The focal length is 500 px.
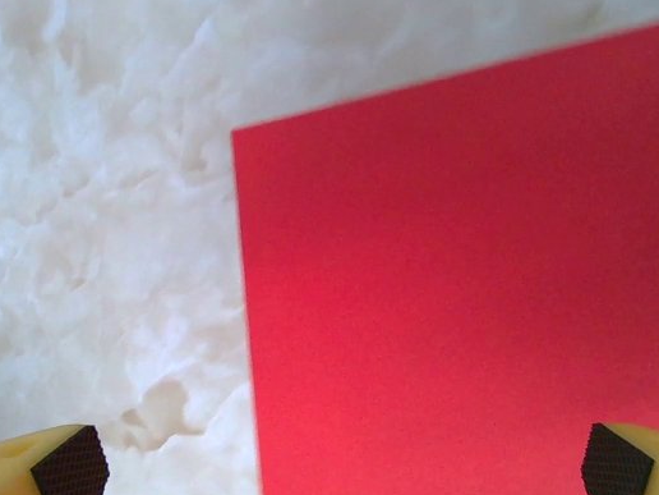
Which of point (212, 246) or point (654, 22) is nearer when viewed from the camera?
point (654, 22)

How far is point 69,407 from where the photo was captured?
242 mm

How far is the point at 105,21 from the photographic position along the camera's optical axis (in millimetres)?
244

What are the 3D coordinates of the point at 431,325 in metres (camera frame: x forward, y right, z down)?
(0.170, 0.035, 0.027)

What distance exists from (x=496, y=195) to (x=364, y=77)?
0.214ft

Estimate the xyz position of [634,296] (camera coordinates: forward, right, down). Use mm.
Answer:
(144, 90, 14)

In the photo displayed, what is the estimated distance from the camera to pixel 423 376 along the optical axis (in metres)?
0.170

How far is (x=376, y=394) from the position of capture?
177mm

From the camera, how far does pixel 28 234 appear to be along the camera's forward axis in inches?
10.24

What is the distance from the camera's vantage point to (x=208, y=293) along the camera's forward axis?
21.0cm

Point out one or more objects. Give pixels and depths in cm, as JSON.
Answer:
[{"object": "sheet", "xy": [483, 317], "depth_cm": 16.3}]

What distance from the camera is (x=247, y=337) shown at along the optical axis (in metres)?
0.201

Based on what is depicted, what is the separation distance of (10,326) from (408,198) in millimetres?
220

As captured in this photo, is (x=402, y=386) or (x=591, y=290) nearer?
(x=591, y=290)

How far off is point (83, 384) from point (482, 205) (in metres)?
0.199

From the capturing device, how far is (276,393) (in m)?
0.194

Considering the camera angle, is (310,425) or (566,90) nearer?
(566,90)

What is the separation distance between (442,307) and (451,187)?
0.041 m
